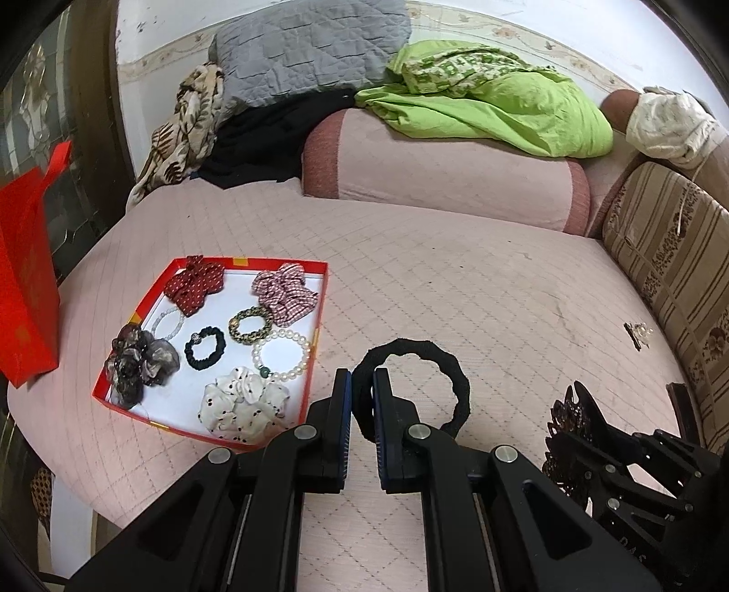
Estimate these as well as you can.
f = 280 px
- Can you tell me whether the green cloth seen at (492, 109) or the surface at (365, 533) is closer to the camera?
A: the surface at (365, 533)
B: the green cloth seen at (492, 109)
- A: the surface at (365, 533)
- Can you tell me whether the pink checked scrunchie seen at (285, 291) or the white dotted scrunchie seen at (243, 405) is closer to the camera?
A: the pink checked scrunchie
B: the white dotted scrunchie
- B: the white dotted scrunchie
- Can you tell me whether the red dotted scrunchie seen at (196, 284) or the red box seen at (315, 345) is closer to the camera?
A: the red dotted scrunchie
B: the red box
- B: the red box
